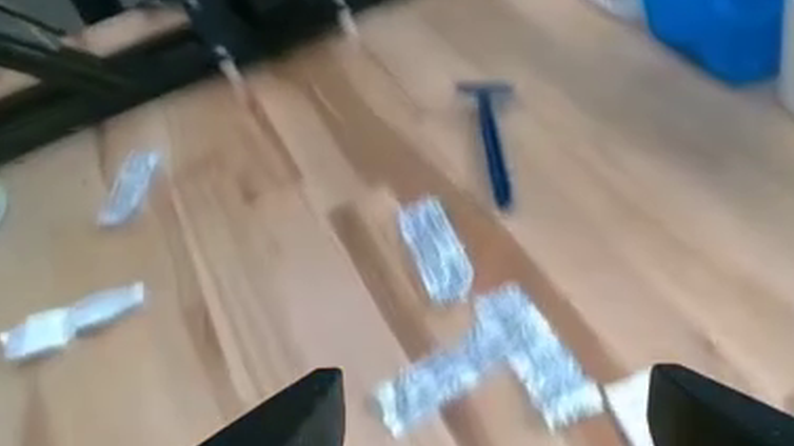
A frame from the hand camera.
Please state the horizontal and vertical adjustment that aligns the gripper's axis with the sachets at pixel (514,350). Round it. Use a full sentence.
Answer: Move the gripper 3 cm to the right and 10 cm down.
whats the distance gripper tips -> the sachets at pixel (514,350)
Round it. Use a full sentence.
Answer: The straight-line distance between the gripper tips and the sachets at pixel (514,350) is 24 cm.
